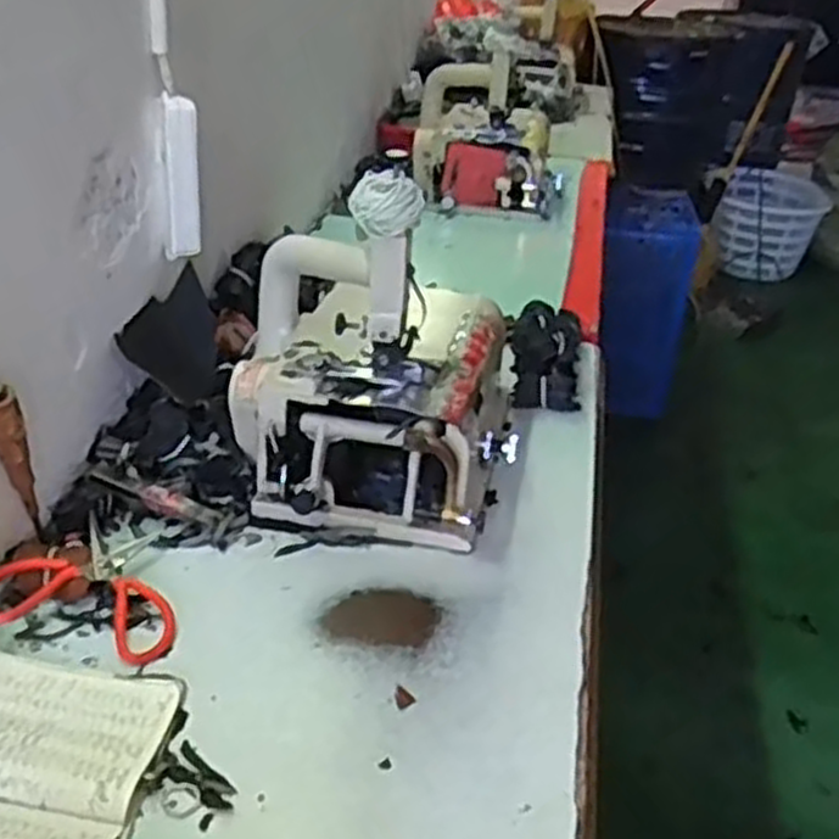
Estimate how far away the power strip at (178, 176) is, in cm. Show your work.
Edges: (178, 95), (183, 258)
Physical size ≈ 18.6 cm
Apparent size = √((183 - 178)² + (258 - 95)²) = 163 px
Focal length ≈ 970 px
Distance from the camera = focal length · physical size / apparent size = 970 · 18.6 / 163 = 110.7 cm
